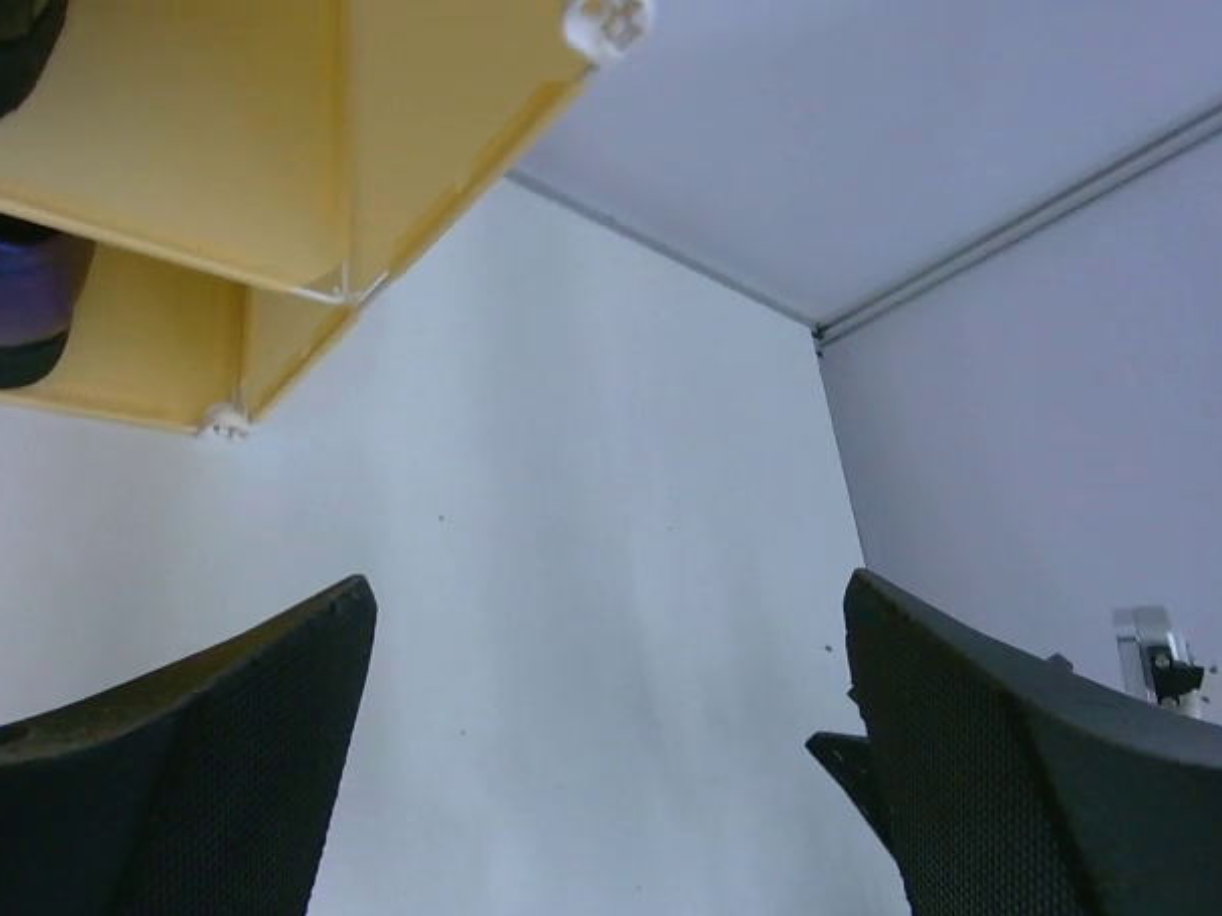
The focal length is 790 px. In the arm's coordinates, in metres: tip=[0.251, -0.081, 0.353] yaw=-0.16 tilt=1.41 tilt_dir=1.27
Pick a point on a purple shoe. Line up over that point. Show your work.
Purple shoe: pixel (7, 302)
Going straight down, the gripper lands at: (134, 774)
Gap right in the picture ~ -0.115 m
Gap up in the picture ~ 0.184 m
Picture right, in the arm's axes = (cos(yaw), sin(yaw)) = (cos(-0.16), sin(-0.16)) = (0.987, -0.159)
Picture up, in the arm's axes = (-sin(yaw), cos(yaw)) = (0.159, 0.987)
Move = gap right * picture right + gap up * picture up = -0.115 * (0.987, -0.159) + 0.184 * (0.159, 0.987) = (-0.084, 0.200) m
Target = tip + move = (0.251, -0.081) + (-0.084, 0.200) = (0.167, 0.119) m
Length of the move = sqrt((-0.084)**2 + 0.200**2) = 0.217 m
Lined up before the move (within 0.02 m)? 0.217 >= 0.02, so no
